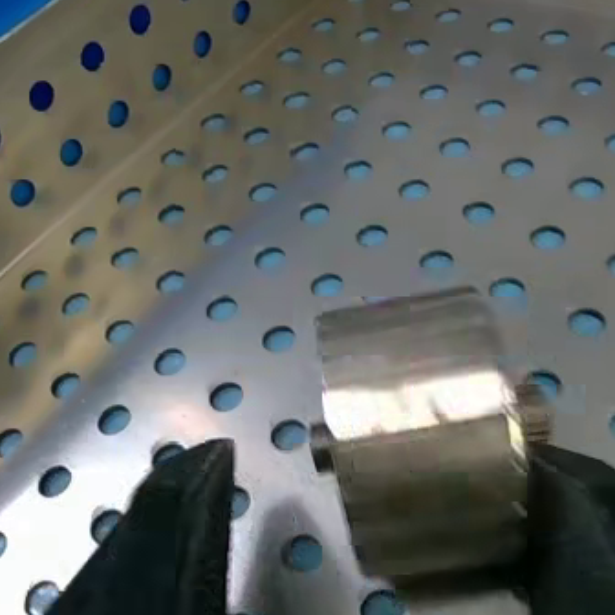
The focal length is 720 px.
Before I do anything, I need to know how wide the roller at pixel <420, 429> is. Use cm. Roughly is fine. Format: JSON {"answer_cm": 3}
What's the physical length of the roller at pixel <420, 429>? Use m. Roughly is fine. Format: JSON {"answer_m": 0.04}
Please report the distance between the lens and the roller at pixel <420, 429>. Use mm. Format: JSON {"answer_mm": 89}
